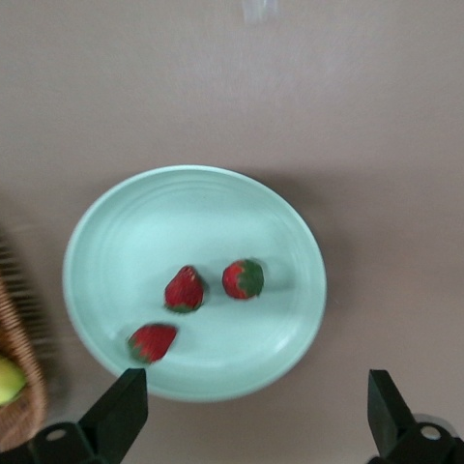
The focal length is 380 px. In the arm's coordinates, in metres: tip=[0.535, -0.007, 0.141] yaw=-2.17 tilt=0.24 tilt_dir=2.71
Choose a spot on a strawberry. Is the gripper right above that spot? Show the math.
Strawberry: pixel (244, 277)
Going straight down, the gripper lands at: (261, 255)
Error right in the picture ~ -0.013 m
Error up in the picture ~ -0.008 m
Picture right, in the arm's axes = (cos(yaw), sin(yaw)) = (cos(-2.17), sin(-2.17)) = (-0.564, -0.826)
Picture up, in the arm's axes = (-sin(yaw), cos(yaw)) = (0.826, -0.564)
Move = error right * picture right + error up * picture up = -0.013 * (-0.564, -0.826) + (-0.008) * (0.826, -0.564) = (0.001, 0.015) m
New position = tip + move = (0.535, -0.007) + (0.001, 0.015) = (0.536, 0.008) m
Distance to move = sqrt(0.001**2 + 0.015**2) = 0.015 m
Lined up (within 0.02 m)? 0.015 < 0.02, so yes
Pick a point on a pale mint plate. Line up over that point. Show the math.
Pale mint plate: pixel (170, 217)
Going straight down, the gripper lands at: (261, 255)
Error right in the picture ~ -0.069 m
Error up in the picture ~ 0.033 m
Picture right, in the arm's axes = (cos(yaw), sin(yaw)) = (cos(-2.17), sin(-2.17)) = (-0.564, -0.826)
Picture up, in the arm's axes = (-sin(yaw), cos(yaw)) = (0.826, -0.564)
Move = error right * picture right + error up * picture up = -0.069 * (-0.564, -0.826) + 0.033 * (0.826, -0.564) = (0.066, 0.038) m
New position = tip + move = (0.535, -0.007) + (0.066, 0.038) = (0.601, 0.031) m
Distance to move = sqrt(0.066**2 + 0.038**2) = 0.076 m
Already lined up (within 0.02 m)? 0.076 >= 0.02, so no
